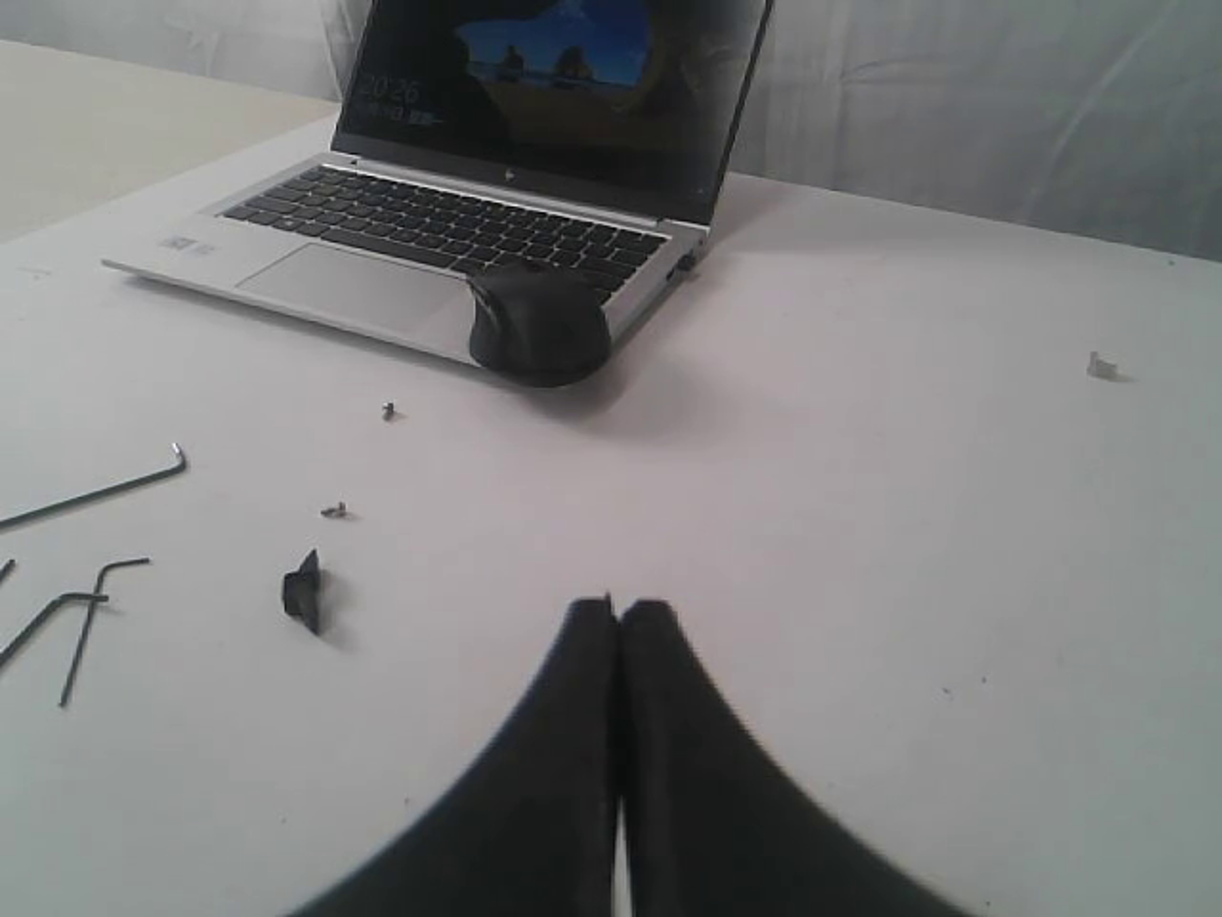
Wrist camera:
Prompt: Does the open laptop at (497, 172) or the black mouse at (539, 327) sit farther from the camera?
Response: For the open laptop at (497, 172) versus the black mouse at (539, 327), the deeper object is the open laptop.

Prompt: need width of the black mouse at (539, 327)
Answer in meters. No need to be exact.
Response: A gripper closing on the black mouse at (539, 327) needs an opening of about 0.07 m.

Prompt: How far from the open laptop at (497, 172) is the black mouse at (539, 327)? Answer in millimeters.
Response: Straight-line distance, the black mouse at (539, 327) to the open laptop at (497, 172): 247 mm.

